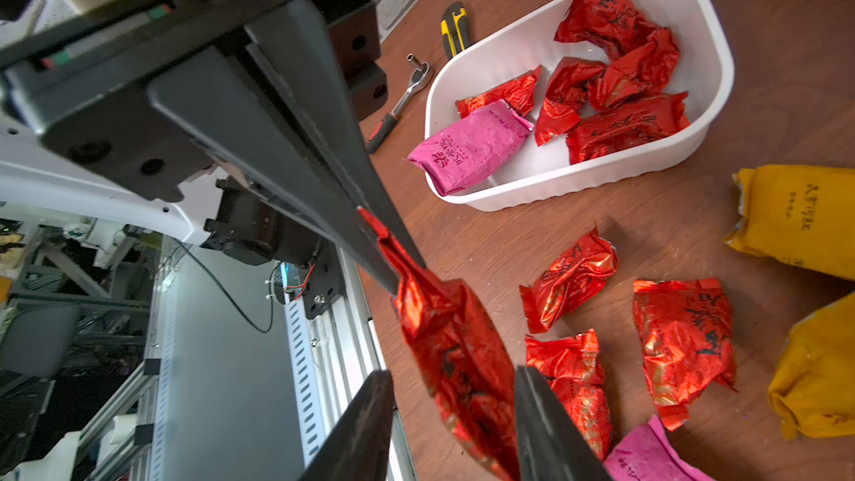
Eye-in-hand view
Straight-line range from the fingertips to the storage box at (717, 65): 29 cm.
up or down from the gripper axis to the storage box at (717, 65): Up.
